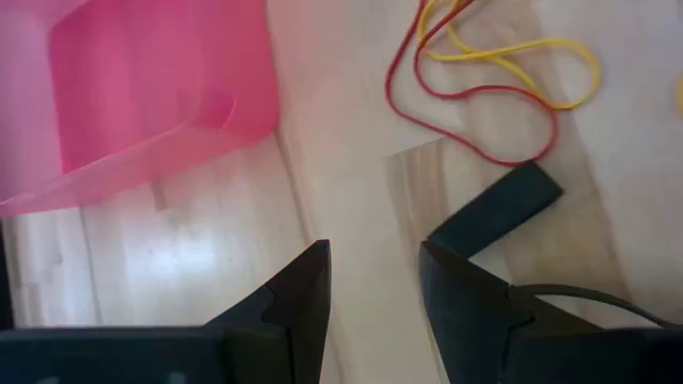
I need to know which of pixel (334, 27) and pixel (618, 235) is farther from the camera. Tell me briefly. Probably pixel (334, 27).
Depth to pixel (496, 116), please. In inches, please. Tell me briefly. Approximately 6.2 in.
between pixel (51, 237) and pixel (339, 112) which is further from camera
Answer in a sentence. I'd go with pixel (51, 237).
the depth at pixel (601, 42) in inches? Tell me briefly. Maybe 5.5 in.
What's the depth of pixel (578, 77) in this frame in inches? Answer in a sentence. That's 5.6 in.
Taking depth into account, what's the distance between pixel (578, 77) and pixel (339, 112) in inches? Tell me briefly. Approximately 4.4 in.
